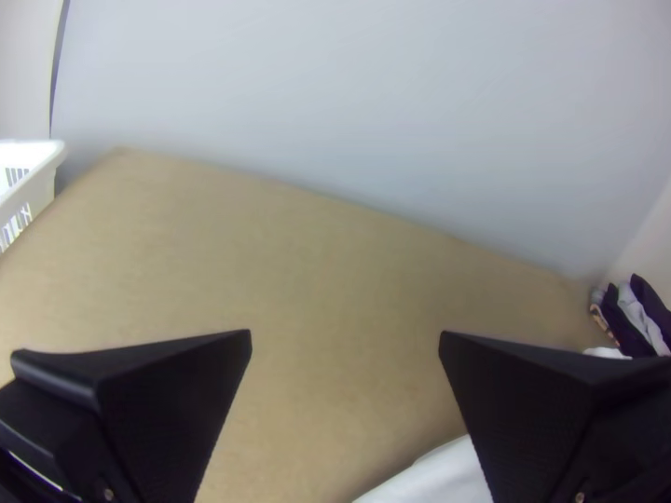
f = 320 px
(1) Ranking the surface at (x=270, y=303) and the surface at (x=173, y=463) by distance from the camera, which comes out farther? Answer in JSON.
Solution: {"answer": "surface at (x=270, y=303)"}
(2) The surface at (x=86, y=187) to the surface at (x=341, y=262), how far? Use inches. Answer in JSON.
Solution: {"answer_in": 13.8}
(3) is the surface at (x=344, y=88) more distant from the lens than the surface at (x=144, y=204)
Answer in JSON.
Solution: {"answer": true}
(4) Please verify whether the lens is less than 22 inches from the surface at (x=341, y=262). Answer in JSON.
Solution: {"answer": true}
